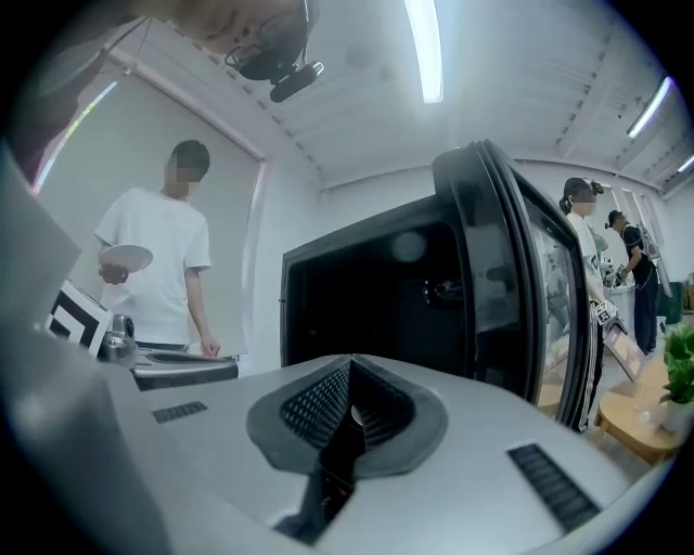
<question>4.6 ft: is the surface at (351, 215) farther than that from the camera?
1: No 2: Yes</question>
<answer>2</answer>
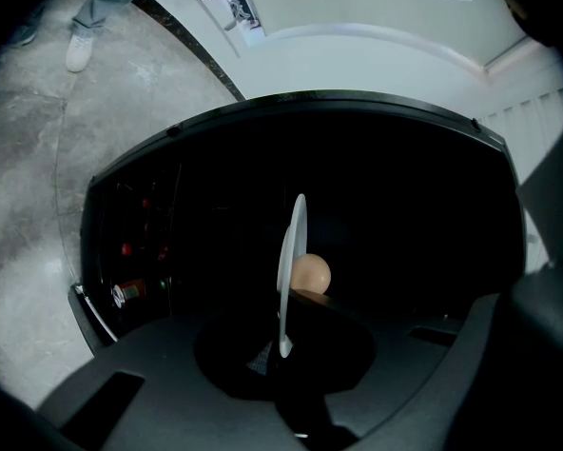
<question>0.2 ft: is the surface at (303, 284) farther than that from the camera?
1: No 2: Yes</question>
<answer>2</answer>
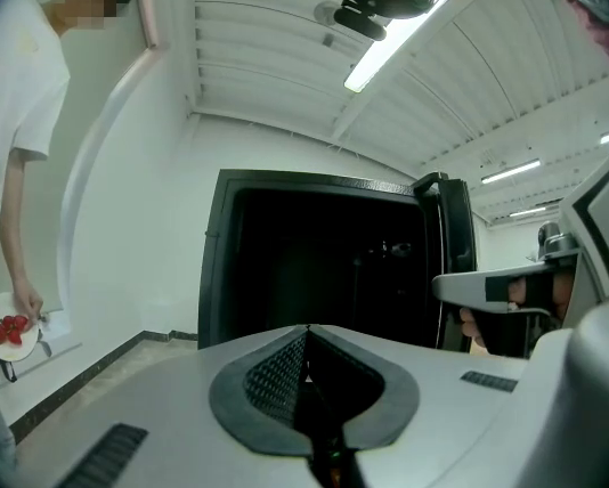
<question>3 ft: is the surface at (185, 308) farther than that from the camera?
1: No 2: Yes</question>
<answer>2</answer>
